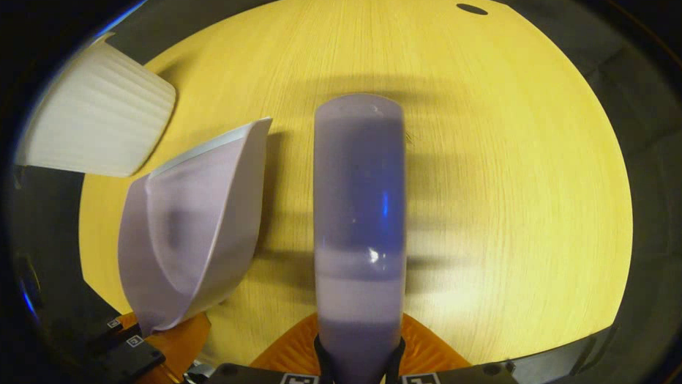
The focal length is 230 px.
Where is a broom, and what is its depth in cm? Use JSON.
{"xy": [358, 232], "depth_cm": 8.4}
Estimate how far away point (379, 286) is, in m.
0.086
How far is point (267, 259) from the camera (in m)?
0.180
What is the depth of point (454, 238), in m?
0.156
